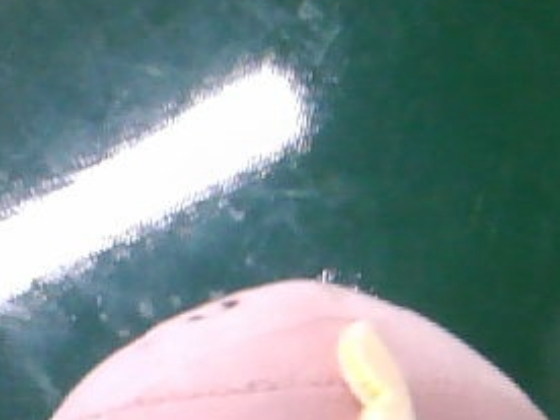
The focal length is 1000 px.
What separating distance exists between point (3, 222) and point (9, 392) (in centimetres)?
3.8

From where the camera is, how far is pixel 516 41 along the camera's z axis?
0.240 meters

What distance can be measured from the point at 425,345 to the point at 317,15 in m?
0.130

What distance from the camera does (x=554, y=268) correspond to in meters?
0.213

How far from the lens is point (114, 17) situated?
23.9cm

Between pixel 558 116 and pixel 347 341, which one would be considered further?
pixel 558 116

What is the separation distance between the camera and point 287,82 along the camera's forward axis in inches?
9.16

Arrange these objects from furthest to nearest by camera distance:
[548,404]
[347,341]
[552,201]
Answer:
[552,201] > [548,404] > [347,341]

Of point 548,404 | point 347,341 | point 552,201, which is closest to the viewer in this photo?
point 347,341

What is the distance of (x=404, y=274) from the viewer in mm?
211

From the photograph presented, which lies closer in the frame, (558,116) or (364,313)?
(364,313)

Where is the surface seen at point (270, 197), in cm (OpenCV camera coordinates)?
(-0.2, -0.3, 21.9)

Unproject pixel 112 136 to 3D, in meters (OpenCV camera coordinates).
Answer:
(-0.037, -0.016, 0.224)

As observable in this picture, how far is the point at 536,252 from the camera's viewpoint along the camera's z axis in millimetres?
215

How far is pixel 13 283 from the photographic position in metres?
0.207

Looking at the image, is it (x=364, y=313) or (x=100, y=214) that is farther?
(x=100, y=214)

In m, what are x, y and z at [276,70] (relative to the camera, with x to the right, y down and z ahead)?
(-0.001, -0.032, 0.234)

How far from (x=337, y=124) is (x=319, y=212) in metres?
0.023

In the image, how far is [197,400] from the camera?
0.120 metres

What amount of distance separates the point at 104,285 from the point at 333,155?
58 mm

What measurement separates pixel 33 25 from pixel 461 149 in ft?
0.340

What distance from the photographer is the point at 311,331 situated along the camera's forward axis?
0.402 ft

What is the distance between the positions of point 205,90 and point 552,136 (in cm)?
7.9
